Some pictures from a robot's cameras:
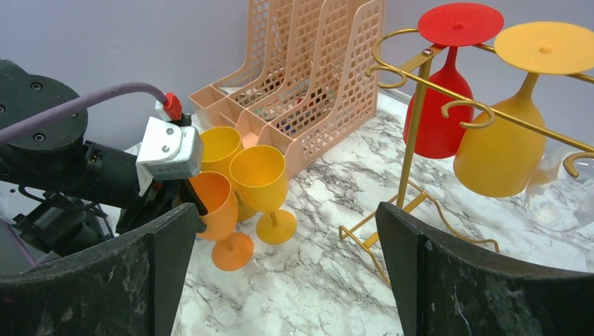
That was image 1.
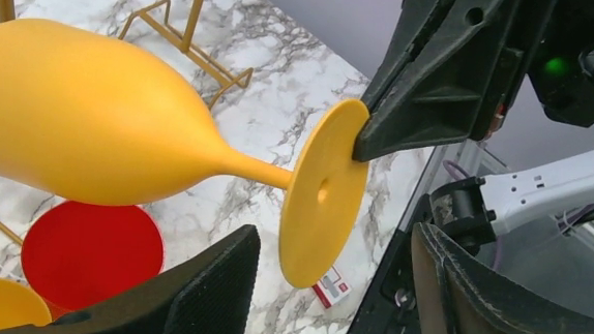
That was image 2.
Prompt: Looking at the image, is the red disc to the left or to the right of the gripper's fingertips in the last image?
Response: left

